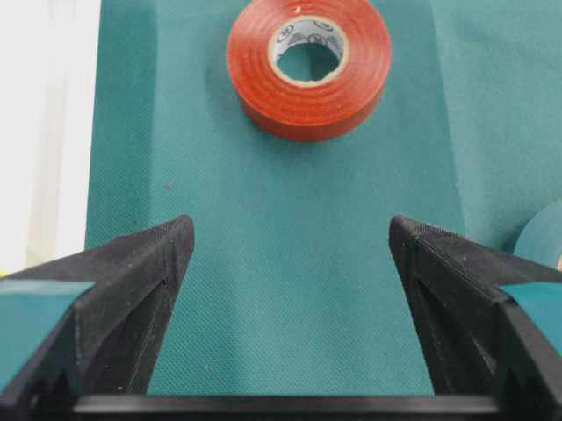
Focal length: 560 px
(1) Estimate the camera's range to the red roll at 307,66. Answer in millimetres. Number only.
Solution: 270
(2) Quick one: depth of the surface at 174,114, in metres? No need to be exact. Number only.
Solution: 0.27
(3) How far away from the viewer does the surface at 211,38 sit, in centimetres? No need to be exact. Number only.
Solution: 28
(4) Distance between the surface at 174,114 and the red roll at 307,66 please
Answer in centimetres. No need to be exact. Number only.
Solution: 7
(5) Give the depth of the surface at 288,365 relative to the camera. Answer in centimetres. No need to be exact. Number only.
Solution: 23
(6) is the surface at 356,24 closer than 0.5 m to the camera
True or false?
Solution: true
